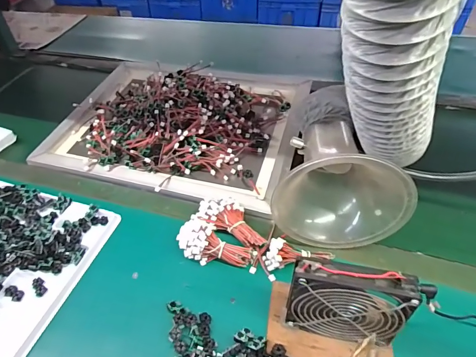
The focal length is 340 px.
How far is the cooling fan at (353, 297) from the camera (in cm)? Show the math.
Endpoints: (290, 284), (415, 310)
Actual span ~ 14.3 cm
Apparent span = sqrt((415 - 290)**2 + (310 - 284)**2) = 128 px
Distance from the camera = focal length * actual span / apparent span = 340 * 14.3 / 128 = 38.0 cm
